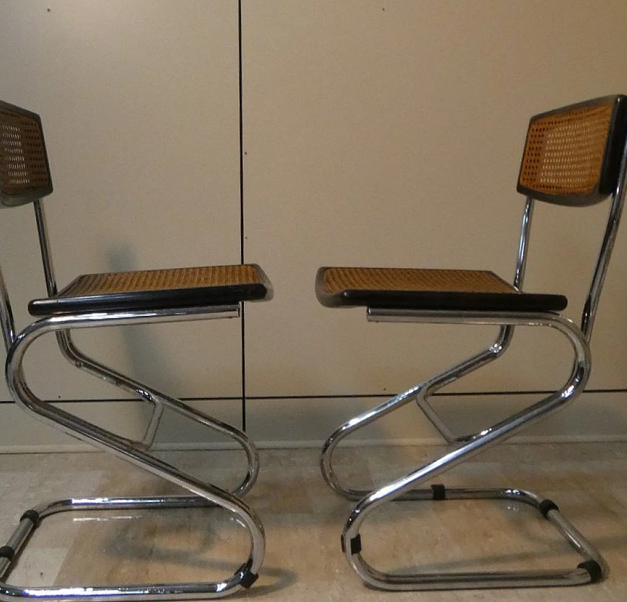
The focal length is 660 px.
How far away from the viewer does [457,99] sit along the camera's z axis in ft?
5.09

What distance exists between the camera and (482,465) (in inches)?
62.6

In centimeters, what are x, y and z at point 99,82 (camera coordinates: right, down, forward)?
(-48, -49, 148)

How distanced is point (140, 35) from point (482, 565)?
4.24 ft

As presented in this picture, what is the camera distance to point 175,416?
5.40 feet

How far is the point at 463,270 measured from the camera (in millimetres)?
1353

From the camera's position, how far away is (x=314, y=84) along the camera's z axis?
152 cm

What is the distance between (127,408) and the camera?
64.6 inches

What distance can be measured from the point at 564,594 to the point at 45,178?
3.88ft

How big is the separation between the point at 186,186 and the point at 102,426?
0.63 m

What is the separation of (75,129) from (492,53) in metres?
0.97

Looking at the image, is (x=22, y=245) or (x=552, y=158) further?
(x=22, y=245)

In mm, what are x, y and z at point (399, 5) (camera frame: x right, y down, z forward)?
(192, -662, 1503)

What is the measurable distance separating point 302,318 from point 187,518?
1.78ft

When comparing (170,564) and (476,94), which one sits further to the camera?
(476,94)

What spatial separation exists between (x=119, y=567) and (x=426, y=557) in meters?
0.55

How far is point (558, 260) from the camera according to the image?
1.64m

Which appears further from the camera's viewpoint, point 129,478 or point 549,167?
point 129,478

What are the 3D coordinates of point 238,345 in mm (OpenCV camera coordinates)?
(-183, 109, 1622)

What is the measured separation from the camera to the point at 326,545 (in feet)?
4.06

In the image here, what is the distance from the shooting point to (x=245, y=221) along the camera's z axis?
1559mm
